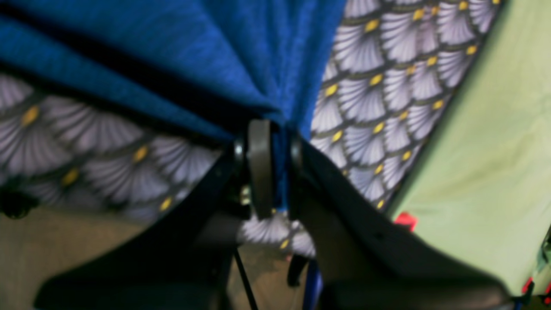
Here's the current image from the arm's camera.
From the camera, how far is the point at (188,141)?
The point at (188,141) sits about 11.2cm away.
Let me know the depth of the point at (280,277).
Maybe 122.2cm.
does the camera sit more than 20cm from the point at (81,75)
No
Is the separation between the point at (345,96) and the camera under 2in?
No
